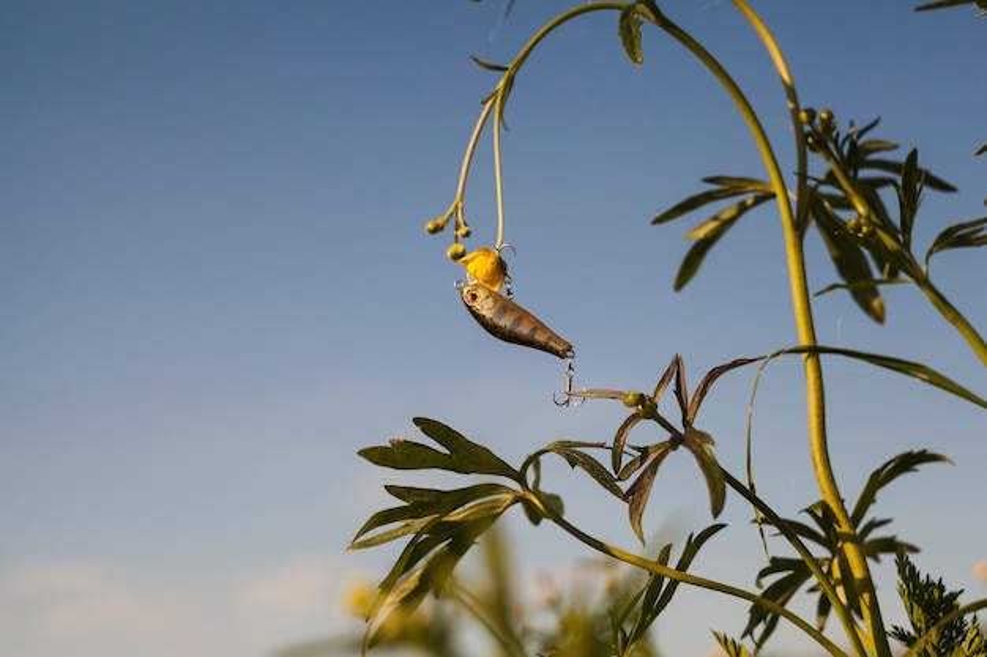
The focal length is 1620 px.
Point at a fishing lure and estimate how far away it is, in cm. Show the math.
Pixel: (511, 320)
Edges: (458, 285), (571, 356)
Span in the image = √((571 - 458)² + (356 - 285)²) = 133 px
Actual span ≈ 4.4 cm
Distance from the camera = focal length · actual span / span in the image = 1620 · 4.4 / 133 = 53.6 cm
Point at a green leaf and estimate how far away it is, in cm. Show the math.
Pixel: (424, 506)
Edges: (357, 531), (511, 489)
Span in the image = √((511 - 357)² + (531 - 489)²) = 160 px
Actual span ≈ 5.0 cm
Distance from the camera = focal length · actual span / span in the image = 1620 · 5.0 / 160 = 50.6 cm
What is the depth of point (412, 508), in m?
0.509
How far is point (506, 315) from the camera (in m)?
0.531
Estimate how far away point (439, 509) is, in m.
0.507
